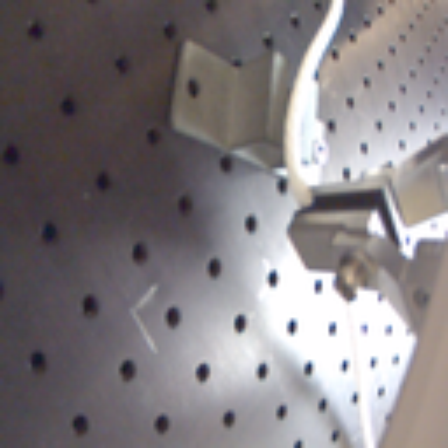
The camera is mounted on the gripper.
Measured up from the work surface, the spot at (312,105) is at 1.1 inches.
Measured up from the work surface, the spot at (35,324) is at 0.0 inches.
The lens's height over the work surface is 5.1 inches.
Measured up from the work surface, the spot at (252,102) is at 0.7 inches.
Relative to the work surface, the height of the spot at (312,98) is 1.1 inches.
